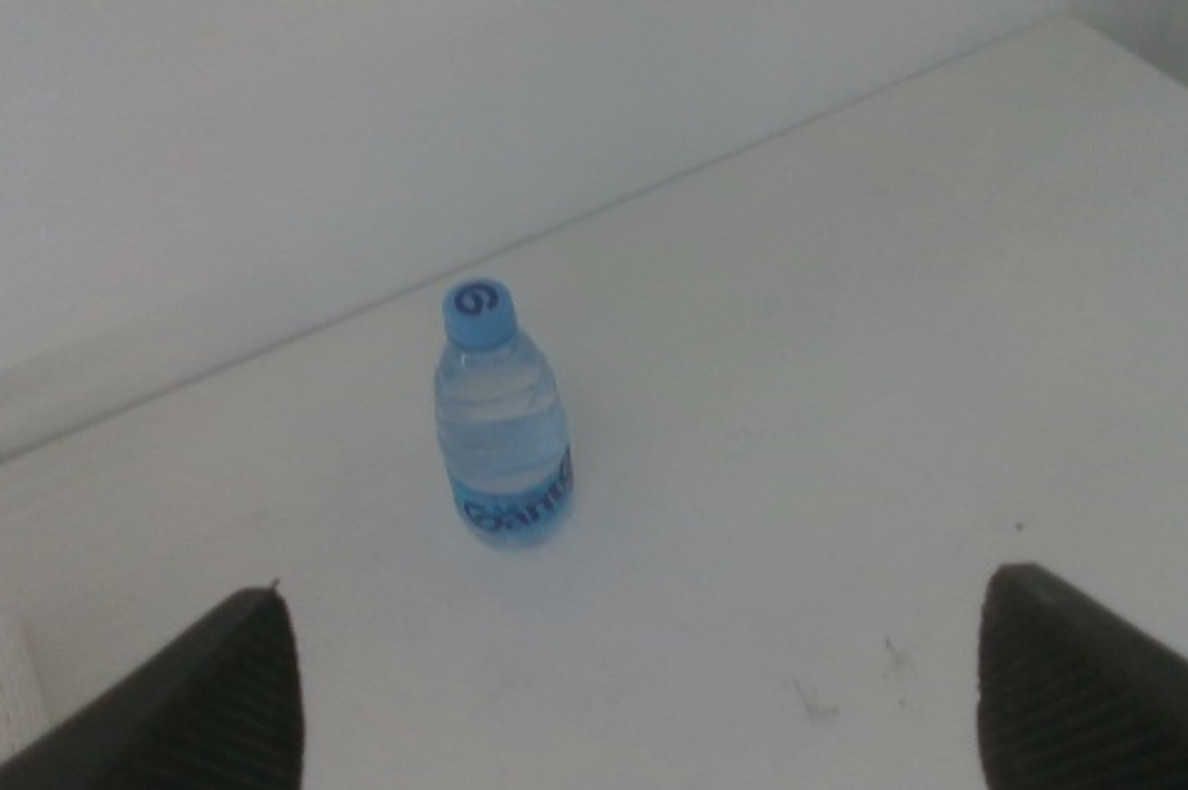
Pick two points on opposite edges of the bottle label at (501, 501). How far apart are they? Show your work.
Physical size ≈ 5.8 cm
Endpoints: (463, 511), (571, 484)
Apparent size = √((571 - 463)² + (511 - 484)²) = 111 px
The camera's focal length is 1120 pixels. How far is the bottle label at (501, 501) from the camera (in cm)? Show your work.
Distance from the camera = focal length × physical size / apparent size = 1120 × 5.8 / 111 = 58.5 cm
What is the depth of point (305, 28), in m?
0.580
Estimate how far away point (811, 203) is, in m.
0.762
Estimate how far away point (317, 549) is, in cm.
61.7
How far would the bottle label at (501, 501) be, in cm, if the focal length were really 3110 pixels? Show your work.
Distance from the camera = focal length × physical size / apparent size = 3110 × 5.8 / 111 = 162.5 cm
